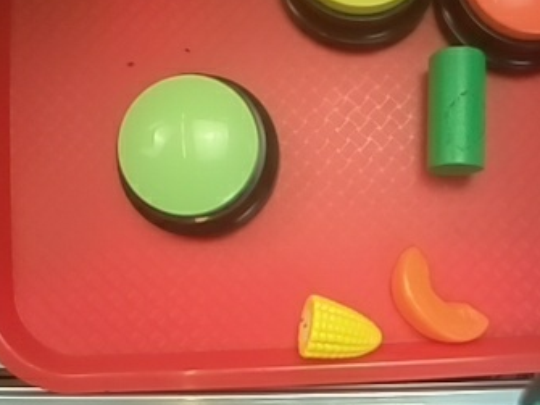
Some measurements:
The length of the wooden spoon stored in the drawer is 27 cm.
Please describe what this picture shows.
The picture shows a red tray holding several round, dome-topped buttons with black bases, a green cylinder, a toy piece of corn and a curved orange object.
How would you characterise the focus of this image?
Slightly soft and blurry.
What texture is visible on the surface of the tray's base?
The base of the tray has a raised, woven-looking crosshatch texture.
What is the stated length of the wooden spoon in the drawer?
The stated length of the wooden spoon is 27 cm.
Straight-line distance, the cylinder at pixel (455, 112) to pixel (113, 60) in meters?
0.198 metres
